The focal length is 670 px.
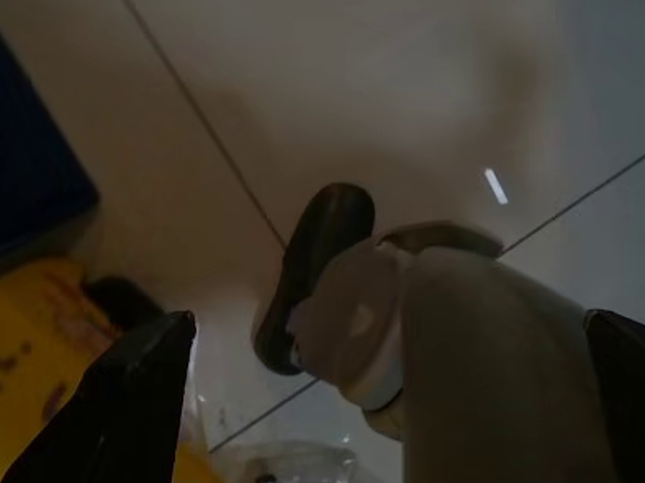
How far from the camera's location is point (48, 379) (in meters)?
0.338

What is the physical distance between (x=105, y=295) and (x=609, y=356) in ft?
1.688

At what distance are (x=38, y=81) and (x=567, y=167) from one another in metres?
0.496

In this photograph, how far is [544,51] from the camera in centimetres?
64.4

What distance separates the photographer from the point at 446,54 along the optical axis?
0.627m

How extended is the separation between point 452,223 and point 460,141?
7.9 centimetres

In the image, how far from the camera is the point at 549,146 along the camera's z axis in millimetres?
660

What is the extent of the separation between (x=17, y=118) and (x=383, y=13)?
329 mm

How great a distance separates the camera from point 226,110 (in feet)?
1.967

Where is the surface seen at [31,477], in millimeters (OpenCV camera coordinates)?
(-32, 26, 74)

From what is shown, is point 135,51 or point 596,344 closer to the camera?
point 596,344

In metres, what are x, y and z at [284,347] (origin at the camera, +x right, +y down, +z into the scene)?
(-0.034, 0.097, 0.606)

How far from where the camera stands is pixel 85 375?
0.288 feet

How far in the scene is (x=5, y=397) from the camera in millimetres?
328

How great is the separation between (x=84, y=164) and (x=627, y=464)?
0.555 meters

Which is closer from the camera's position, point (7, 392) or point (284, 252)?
point (7, 392)

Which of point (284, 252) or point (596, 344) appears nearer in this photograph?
point (596, 344)

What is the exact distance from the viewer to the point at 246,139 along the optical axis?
23.83 inches

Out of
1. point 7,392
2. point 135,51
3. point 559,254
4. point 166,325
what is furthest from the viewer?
point 559,254

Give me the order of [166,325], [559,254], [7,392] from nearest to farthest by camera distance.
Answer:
[166,325]
[7,392]
[559,254]

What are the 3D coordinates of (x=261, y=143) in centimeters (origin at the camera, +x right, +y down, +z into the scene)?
(-5.5, -8.8, 60.8)

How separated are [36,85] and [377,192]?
1.008ft

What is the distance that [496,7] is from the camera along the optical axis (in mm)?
629
